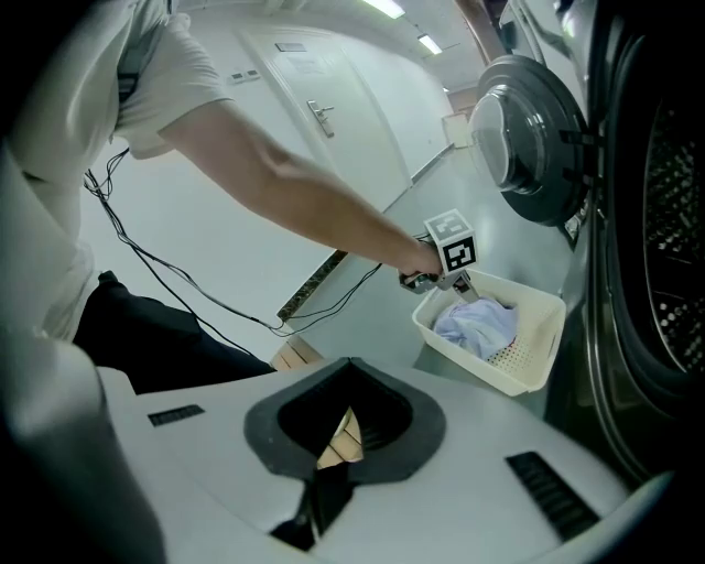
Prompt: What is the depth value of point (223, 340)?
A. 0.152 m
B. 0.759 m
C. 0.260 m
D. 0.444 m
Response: B. 0.759 m

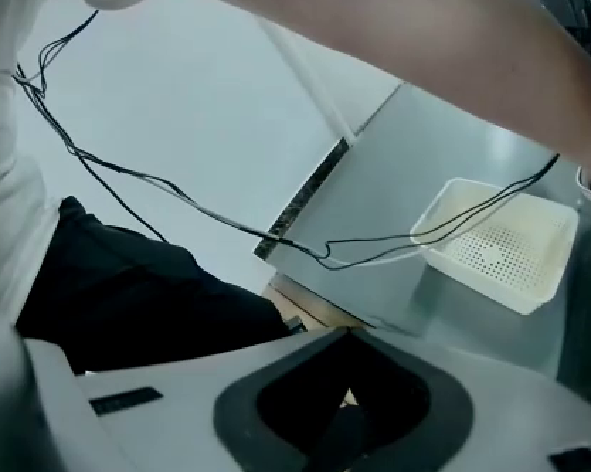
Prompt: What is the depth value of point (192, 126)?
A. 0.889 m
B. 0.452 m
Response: A. 0.889 m

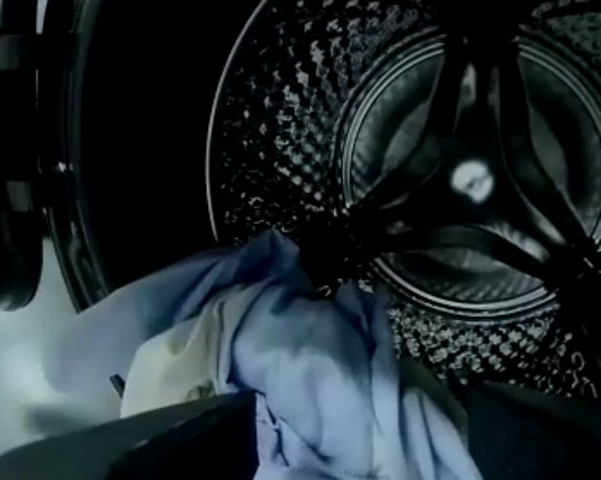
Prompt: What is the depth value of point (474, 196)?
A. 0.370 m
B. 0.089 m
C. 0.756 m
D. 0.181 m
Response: A. 0.370 m

